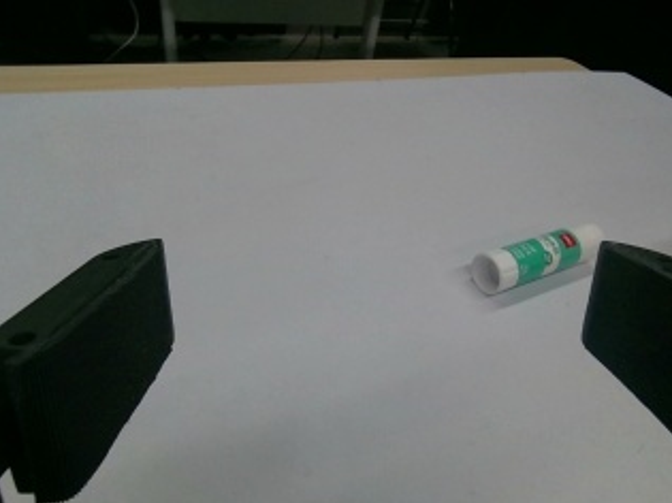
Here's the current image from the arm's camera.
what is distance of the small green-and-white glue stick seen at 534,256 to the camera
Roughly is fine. 28 centimeters.
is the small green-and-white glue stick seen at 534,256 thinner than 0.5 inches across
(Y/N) N
